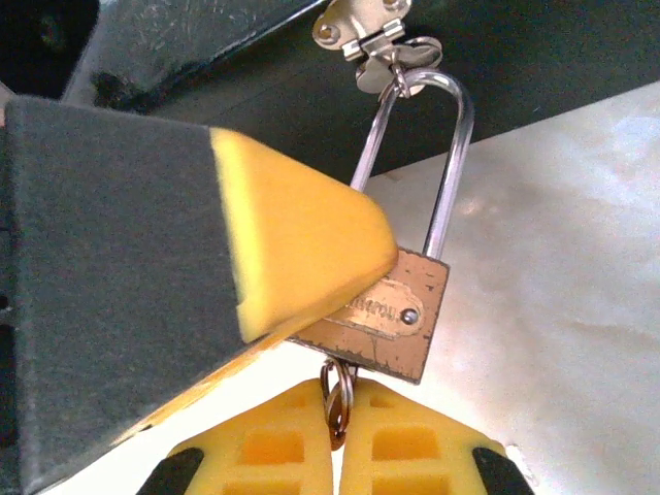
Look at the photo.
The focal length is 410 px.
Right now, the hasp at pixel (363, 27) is 8.6 cm from the gripper tips.
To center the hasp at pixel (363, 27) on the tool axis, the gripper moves 0.7 cm to the right and 7.8 cm up.
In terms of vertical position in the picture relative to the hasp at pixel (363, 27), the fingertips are further down.
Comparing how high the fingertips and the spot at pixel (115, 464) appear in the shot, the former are higher.
